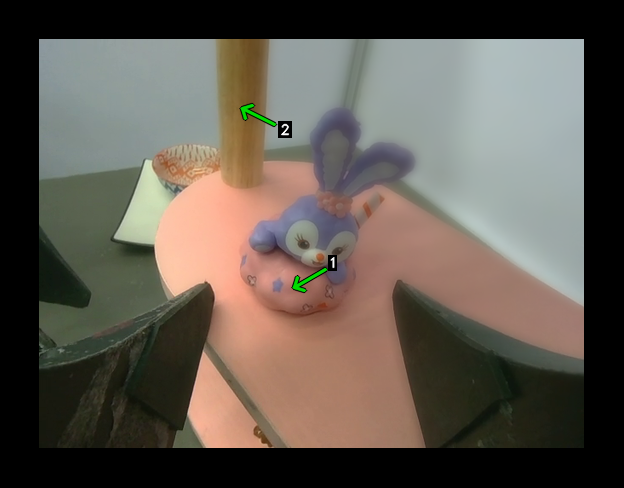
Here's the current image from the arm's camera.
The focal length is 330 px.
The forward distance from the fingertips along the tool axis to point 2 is 10.9 cm.
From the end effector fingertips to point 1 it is 1.0 cm.
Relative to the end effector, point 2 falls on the left.
